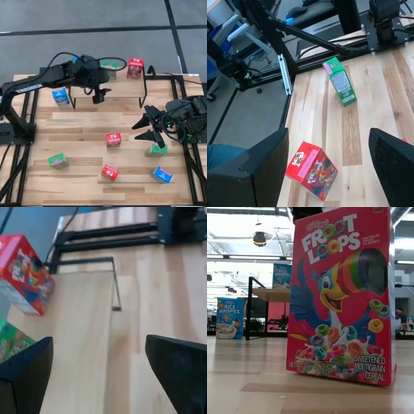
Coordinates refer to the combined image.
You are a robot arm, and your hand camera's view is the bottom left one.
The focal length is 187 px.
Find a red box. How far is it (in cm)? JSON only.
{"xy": [18, 274], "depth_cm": 26.6}
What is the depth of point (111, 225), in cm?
63.3
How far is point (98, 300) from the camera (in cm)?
32.4
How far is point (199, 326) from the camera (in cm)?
40.3
